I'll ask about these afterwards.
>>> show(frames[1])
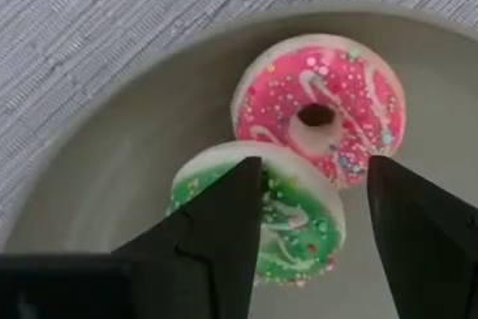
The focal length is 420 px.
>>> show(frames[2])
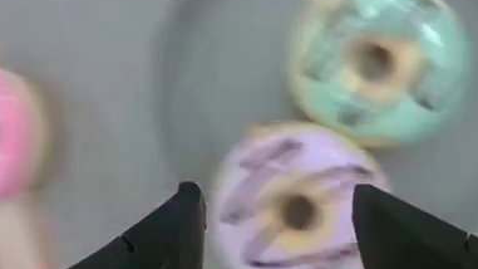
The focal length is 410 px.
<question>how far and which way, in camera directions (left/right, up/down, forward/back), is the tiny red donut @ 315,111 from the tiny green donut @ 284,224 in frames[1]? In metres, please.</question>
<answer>right: 0.009 m, up: 0.029 m and forward: 0.009 m</answer>
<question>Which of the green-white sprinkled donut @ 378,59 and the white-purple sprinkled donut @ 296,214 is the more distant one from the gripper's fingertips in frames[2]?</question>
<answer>the green-white sprinkled donut</answer>
